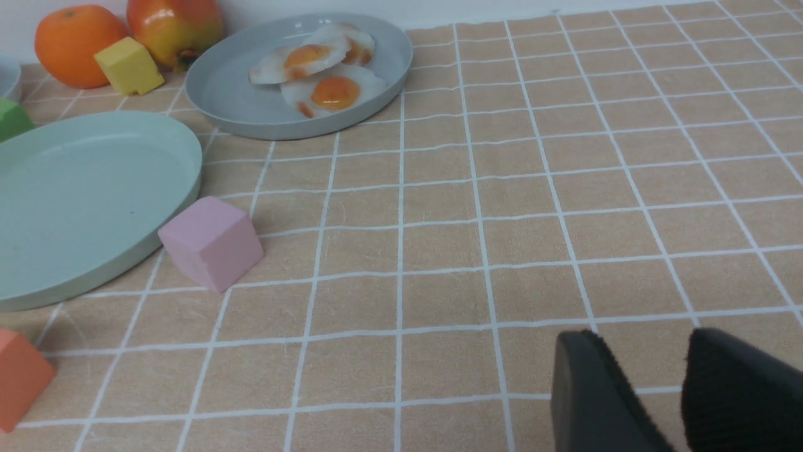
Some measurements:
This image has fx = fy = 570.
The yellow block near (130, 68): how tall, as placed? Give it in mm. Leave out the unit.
38
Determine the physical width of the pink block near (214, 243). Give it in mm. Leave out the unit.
51
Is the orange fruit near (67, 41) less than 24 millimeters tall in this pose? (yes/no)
No
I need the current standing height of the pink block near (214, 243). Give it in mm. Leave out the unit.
35
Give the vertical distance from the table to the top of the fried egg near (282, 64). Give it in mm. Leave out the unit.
32
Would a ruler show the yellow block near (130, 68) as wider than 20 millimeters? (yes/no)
Yes
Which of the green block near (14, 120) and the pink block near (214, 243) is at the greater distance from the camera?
green block
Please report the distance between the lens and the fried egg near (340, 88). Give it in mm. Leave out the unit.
449
